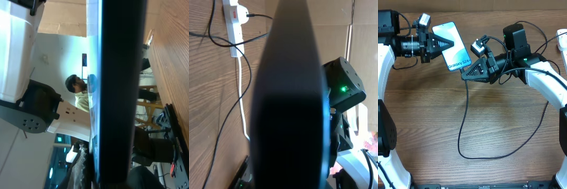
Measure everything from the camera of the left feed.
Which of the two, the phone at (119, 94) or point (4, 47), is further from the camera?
point (4, 47)
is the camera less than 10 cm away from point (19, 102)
no
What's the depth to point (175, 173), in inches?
17.1 in
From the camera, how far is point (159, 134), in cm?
51.8 cm
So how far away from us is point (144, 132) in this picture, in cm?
44.1 cm
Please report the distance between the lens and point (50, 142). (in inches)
150.8 in
